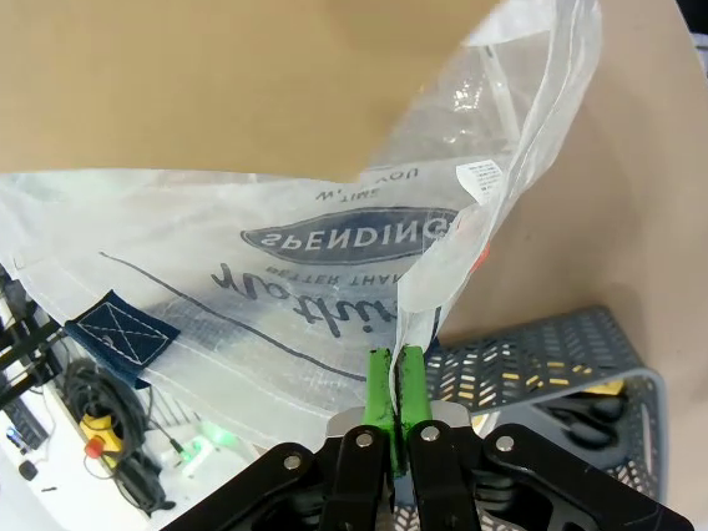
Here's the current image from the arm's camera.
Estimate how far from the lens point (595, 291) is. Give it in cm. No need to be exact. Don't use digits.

Thirty-eight centimetres.

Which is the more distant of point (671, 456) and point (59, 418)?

Point (59, 418).

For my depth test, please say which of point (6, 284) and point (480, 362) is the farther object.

Point (6, 284).

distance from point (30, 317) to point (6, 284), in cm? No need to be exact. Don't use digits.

Nine centimetres.

